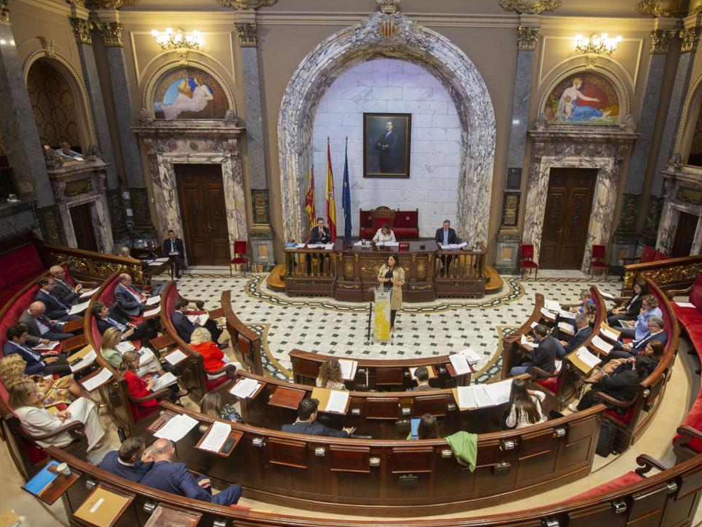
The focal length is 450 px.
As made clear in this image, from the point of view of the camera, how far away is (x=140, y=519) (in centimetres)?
394

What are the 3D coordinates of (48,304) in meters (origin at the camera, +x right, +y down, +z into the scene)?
(-5.09, 0.69, 8.00)

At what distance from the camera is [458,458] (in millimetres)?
4175

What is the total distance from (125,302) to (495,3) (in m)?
10.3

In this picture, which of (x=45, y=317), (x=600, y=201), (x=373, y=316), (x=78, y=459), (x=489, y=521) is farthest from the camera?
(x=600, y=201)

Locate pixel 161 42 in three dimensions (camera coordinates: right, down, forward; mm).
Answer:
(-4488, -5276, 11320)

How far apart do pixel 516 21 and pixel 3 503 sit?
12.5 meters

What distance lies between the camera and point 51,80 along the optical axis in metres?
11.8

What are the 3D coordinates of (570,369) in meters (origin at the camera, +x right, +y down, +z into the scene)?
(2.99, 1.44, 5.97)

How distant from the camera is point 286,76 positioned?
11323mm

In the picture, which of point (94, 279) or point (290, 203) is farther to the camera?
point (290, 203)

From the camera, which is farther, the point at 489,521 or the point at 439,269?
the point at 439,269

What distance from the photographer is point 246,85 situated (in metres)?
11.3

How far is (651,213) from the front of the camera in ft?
36.5

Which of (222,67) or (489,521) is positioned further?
(222,67)

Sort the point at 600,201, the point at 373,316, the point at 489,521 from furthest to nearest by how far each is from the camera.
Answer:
the point at 600,201 → the point at 373,316 → the point at 489,521

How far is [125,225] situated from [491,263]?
9.89 meters

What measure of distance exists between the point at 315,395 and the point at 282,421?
650mm

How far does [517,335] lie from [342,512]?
3752 millimetres

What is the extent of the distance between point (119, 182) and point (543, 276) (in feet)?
37.8

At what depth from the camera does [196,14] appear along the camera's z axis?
11.1m

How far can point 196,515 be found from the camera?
3592 mm

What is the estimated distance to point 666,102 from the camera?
1084 centimetres
